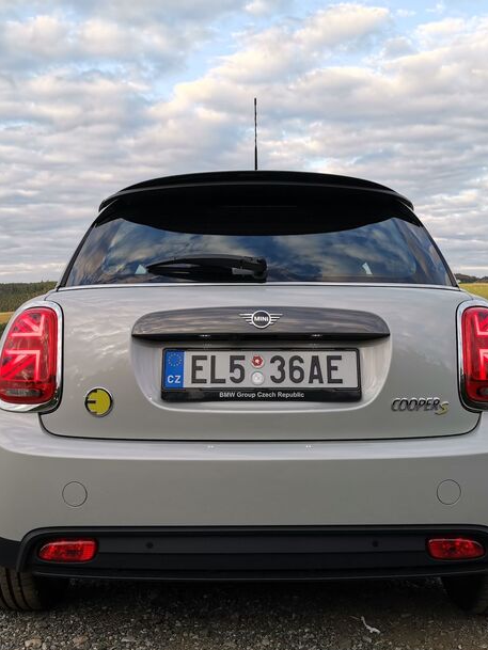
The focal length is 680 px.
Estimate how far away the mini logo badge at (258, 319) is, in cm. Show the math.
Endpoints: (239, 316), (281, 316)
Physical size ≈ 10.9 cm
Size in pixels = 281 - 239 = 42 px
Distance = focal length · physical size / size in pixels = 680 · 10.9 / 42 = 176.5 cm
